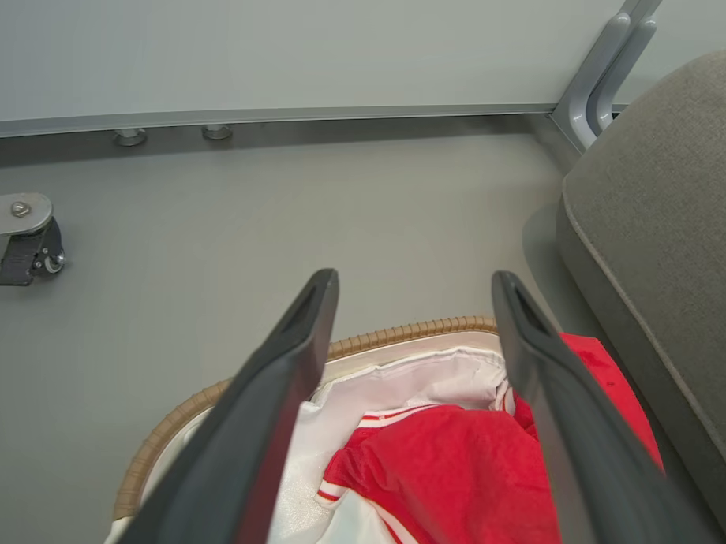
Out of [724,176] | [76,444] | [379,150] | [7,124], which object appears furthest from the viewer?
[379,150]

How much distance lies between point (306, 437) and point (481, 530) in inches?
5.43

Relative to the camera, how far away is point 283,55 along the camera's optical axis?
42.7cm

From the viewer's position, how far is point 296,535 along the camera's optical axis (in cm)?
28.0

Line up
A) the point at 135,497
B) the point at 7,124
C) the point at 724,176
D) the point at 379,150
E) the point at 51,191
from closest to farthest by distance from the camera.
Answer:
the point at 135,497, the point at 724,176, the point at 7,124, the point at 51,191, the point at 379,150

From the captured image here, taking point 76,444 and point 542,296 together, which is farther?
point 542,296

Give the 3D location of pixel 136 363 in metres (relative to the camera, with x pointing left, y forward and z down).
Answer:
(0.210, 0.381, 0.086)

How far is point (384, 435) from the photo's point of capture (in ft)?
0.989

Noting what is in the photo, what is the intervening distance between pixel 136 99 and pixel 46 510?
15.23 inches

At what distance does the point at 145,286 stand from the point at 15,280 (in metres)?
0.102

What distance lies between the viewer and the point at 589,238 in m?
0.402

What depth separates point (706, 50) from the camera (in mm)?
592

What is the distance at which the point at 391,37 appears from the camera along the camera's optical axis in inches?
17.32

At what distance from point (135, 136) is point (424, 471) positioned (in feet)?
1.677

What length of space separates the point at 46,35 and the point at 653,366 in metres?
0.651

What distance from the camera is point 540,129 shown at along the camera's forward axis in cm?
68.4

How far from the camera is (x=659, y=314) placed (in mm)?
337

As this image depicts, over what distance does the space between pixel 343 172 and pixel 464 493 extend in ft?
1.395

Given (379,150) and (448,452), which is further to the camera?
(379,150)

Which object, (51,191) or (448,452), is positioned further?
(51,191)

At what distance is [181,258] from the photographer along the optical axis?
0.444 metres

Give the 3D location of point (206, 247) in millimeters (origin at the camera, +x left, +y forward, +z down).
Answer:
(175, 455, -29)

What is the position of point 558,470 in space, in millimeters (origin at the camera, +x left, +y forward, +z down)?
(-35, 66, 35)
